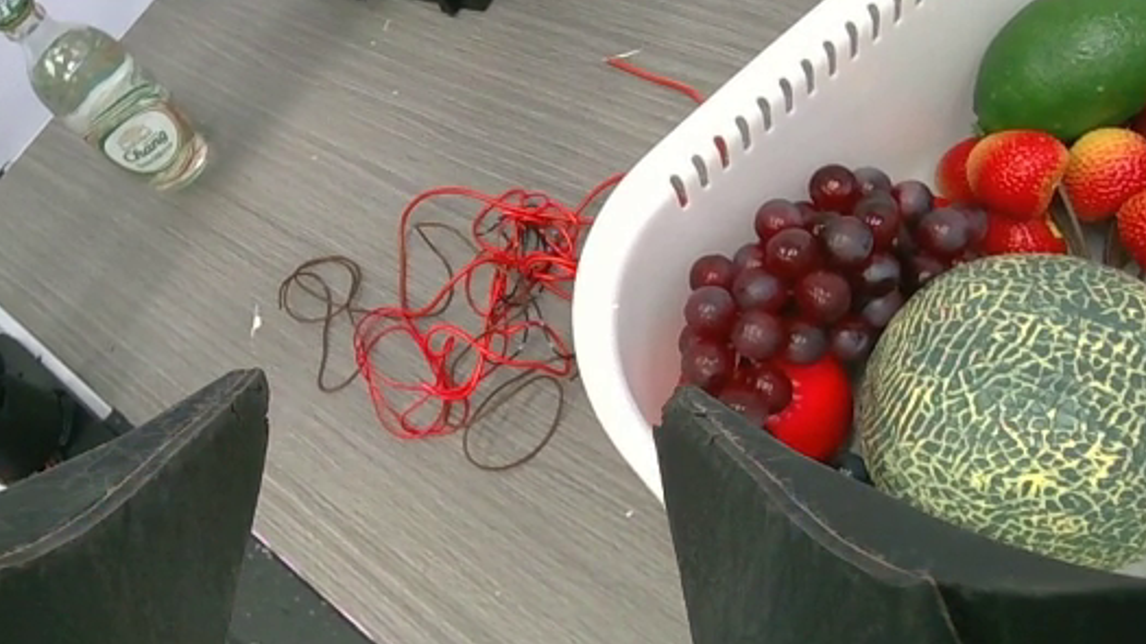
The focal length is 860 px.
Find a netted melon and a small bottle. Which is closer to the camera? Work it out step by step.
Netted melon: pixel (1018, 380), depth ≈ 28.2 cm
Small bottle: pixel (90, 81), depth ≈ 53.9 cm
Compare the depths: 28.2 < 53.9
Answer: netted melon
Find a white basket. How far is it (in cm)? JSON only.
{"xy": [867, 81], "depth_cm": 36.1}
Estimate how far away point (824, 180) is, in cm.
37.7
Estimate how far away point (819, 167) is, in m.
0.379
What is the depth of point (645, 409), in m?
0.318
